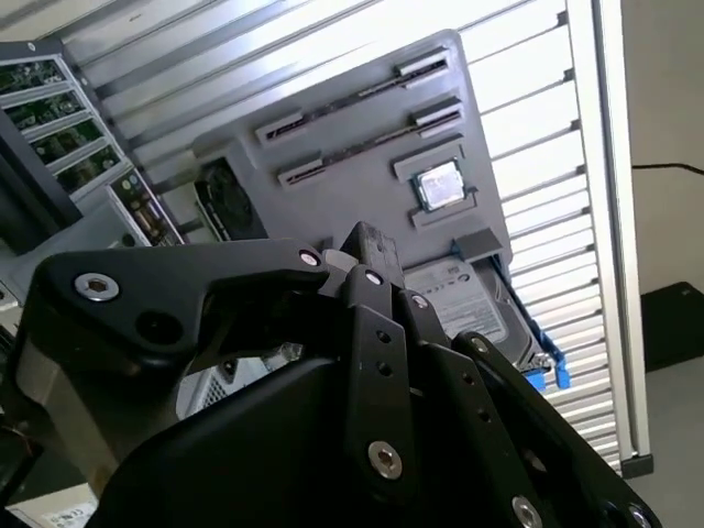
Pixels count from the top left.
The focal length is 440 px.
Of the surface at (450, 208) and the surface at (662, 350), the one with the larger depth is the surface at (662, 350).
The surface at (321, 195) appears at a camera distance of 14 in.
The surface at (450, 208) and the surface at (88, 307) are 13 in apart.
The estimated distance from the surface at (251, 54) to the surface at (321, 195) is 5 in.
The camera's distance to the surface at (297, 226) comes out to 15 in.
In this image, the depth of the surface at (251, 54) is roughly 12 in.
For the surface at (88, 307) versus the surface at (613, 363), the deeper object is the surface at (613, 363).
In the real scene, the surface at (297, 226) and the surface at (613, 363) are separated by 15 in, point to point.
